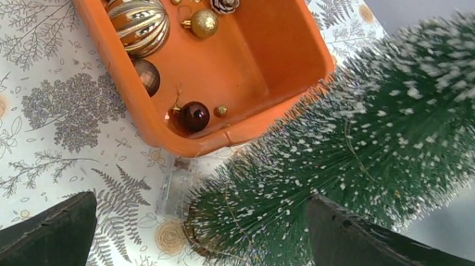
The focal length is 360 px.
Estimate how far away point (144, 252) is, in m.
0.405
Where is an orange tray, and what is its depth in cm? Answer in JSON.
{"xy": [267, 54], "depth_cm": 52.2}
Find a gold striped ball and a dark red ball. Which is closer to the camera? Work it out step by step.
Gold striped ball: pixel (139, 17), depth: about 38.8 cm
Dark red ball: pixel (194, 114), depth: about 43.6 cm
Comparison: 38.8 < 43.6
Answer: gold striped ball
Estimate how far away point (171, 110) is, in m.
0.455
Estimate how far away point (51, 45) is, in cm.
41.1
